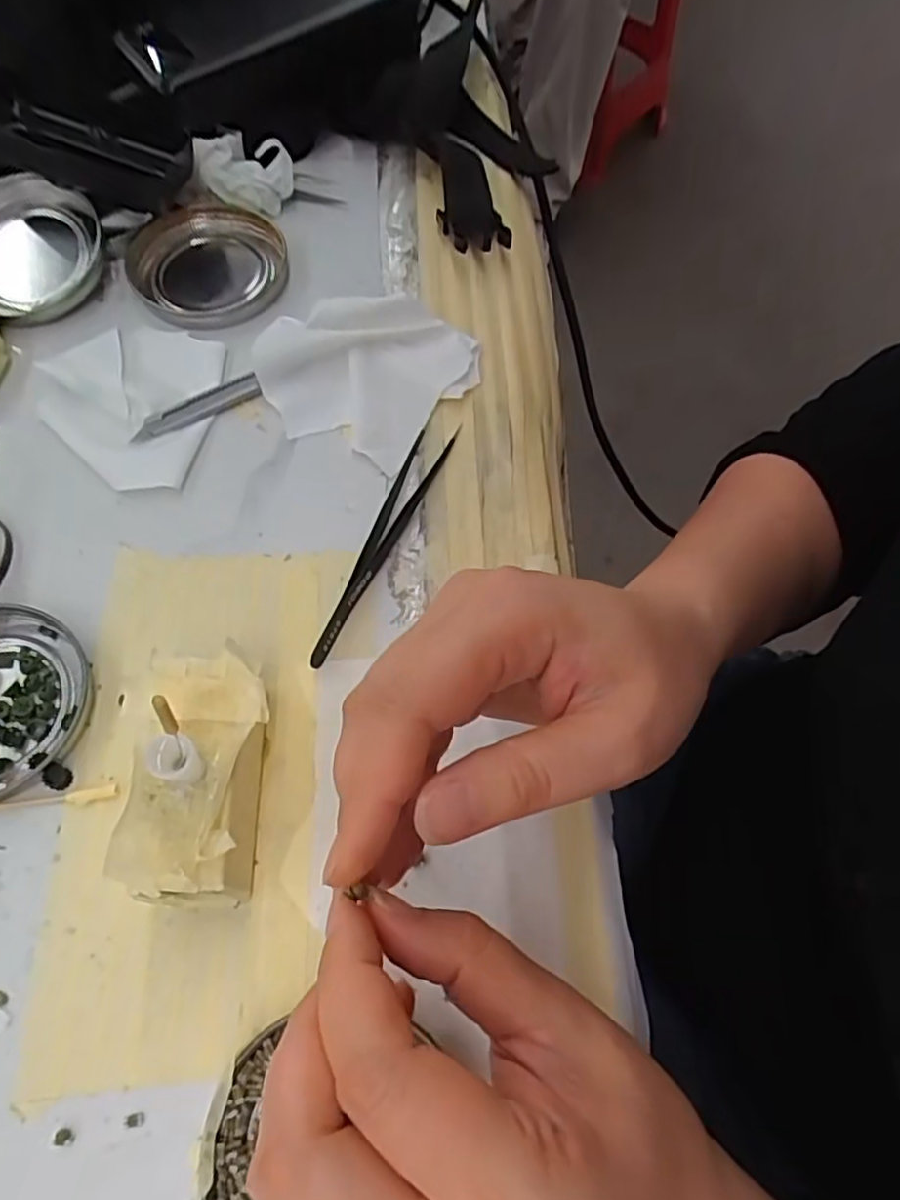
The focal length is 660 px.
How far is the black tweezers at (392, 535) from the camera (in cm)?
28.1
